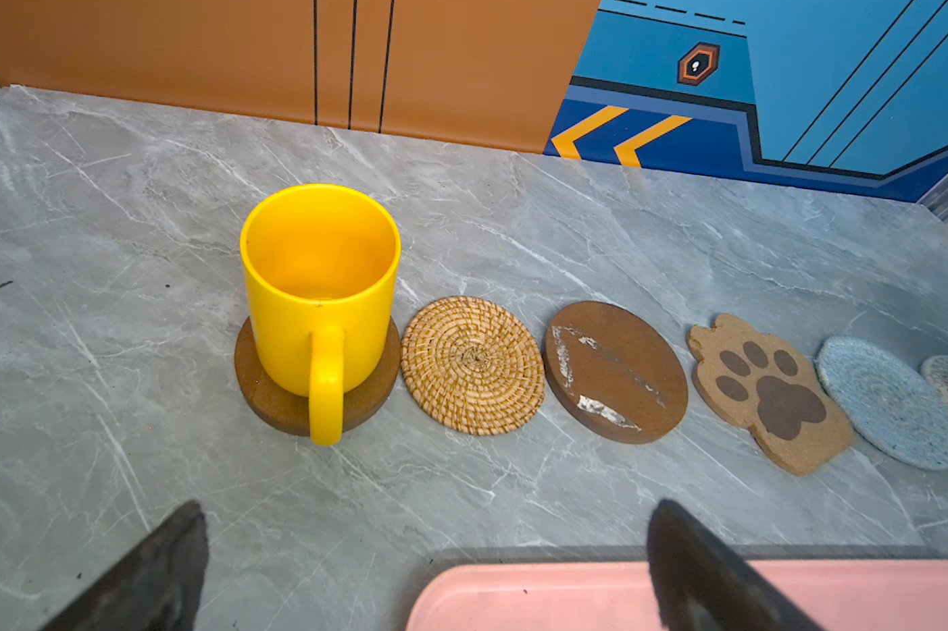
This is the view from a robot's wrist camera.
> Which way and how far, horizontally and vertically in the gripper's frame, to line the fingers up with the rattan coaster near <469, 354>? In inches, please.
right: 1.3, down: 4.4
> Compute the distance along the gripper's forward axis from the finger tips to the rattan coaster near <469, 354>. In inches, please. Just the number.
8.2
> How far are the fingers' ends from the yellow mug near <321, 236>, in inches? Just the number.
8.1
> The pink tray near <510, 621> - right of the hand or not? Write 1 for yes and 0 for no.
1
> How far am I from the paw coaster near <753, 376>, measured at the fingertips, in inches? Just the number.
14.7
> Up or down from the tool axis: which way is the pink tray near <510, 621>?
down
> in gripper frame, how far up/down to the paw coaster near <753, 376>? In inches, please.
down: 5.7
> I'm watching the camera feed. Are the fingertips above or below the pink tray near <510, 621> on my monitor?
above
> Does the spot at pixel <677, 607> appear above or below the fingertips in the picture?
below
